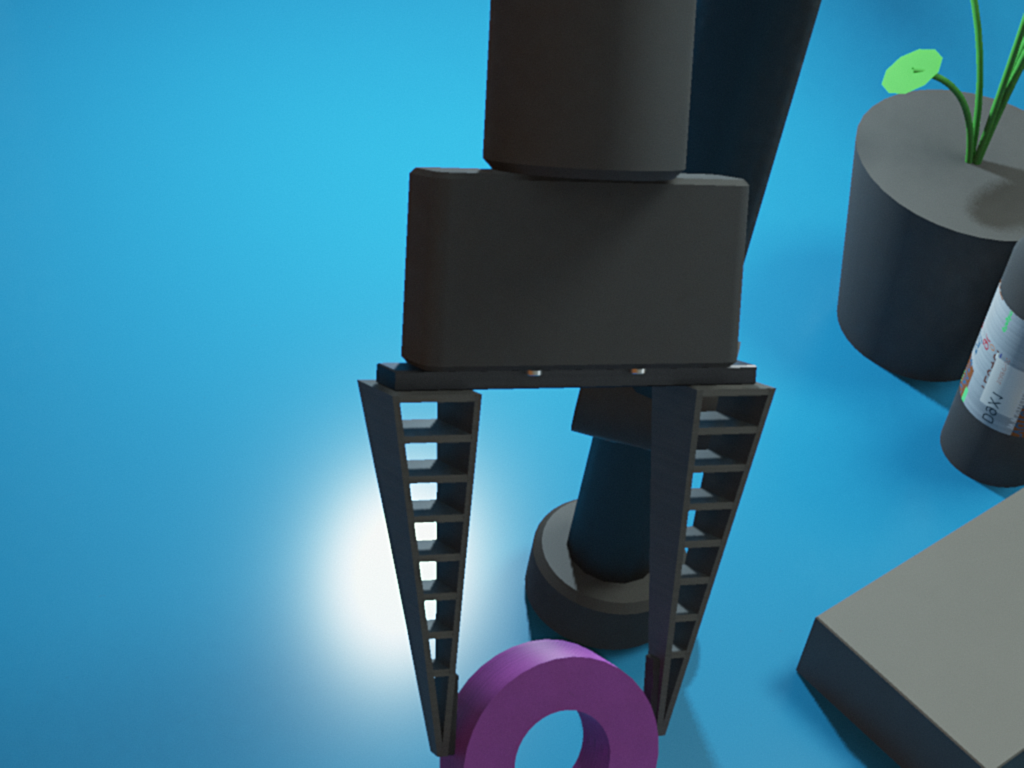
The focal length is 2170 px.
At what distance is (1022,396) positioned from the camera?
1176mm

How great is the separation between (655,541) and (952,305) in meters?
0.60

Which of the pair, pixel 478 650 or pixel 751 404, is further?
pixel 478 650

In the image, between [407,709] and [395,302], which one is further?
[395,302]

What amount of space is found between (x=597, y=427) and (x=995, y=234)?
0.30 m

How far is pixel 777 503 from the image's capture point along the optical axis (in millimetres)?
1186

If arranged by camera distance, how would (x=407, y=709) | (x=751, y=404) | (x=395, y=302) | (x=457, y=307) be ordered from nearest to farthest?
(x=457, y=307) < (x=751, y=404) < (x=407, y=709) < (x=395, y=302)

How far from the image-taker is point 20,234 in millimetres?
1255

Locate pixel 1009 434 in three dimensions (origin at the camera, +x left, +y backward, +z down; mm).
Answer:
(-274, -1195, 28)

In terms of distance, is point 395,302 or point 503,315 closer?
point 503,315

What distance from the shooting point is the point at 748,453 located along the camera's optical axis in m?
0.66

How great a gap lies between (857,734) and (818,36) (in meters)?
0.62

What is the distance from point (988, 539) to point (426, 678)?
22.14 inches

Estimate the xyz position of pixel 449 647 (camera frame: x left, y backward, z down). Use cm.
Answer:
(1.8, -63.8, 7.7)

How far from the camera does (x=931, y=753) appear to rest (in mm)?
1042

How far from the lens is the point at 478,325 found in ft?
2.02

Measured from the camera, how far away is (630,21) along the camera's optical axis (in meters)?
0.60

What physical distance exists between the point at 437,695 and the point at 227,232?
67.8cm

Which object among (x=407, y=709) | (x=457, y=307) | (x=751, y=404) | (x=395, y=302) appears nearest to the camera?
(x=457, y=307)

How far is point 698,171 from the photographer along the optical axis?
0.87 m

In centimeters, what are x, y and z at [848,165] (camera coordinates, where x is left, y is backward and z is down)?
(-22.1, -142.8, -14.4)

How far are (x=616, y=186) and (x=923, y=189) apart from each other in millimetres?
612

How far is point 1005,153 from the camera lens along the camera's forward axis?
48.90 inches
